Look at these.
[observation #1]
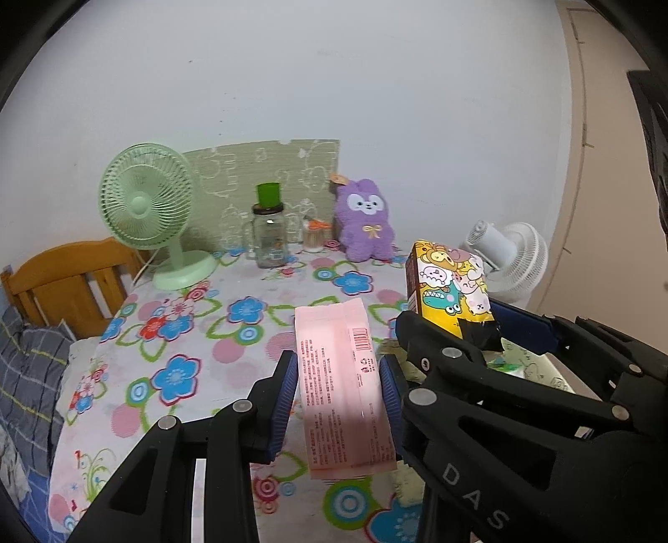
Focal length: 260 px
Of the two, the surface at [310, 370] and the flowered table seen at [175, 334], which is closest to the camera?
surface at [310, 370]
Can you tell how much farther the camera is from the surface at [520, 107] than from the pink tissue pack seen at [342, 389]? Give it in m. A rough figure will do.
0.46
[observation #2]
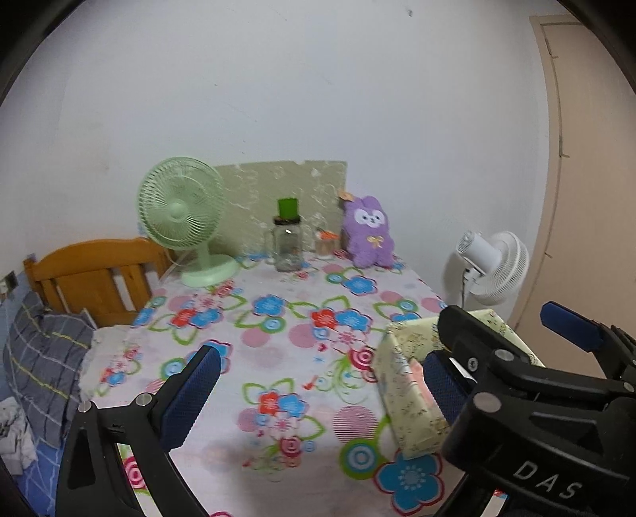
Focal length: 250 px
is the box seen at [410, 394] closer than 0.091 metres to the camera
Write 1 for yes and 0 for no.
0
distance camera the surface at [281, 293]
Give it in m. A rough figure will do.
0.55
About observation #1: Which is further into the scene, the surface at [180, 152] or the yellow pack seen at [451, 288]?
surface at [180, 152]
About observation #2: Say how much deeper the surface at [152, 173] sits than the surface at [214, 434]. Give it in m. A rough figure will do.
0.15
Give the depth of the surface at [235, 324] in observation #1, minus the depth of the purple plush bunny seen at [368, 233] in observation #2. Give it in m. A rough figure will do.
-0.24
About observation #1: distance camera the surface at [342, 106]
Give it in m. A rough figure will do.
0.53
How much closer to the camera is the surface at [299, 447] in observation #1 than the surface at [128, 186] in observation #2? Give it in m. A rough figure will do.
0.32
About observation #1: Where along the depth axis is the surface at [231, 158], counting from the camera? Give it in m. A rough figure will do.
0.54
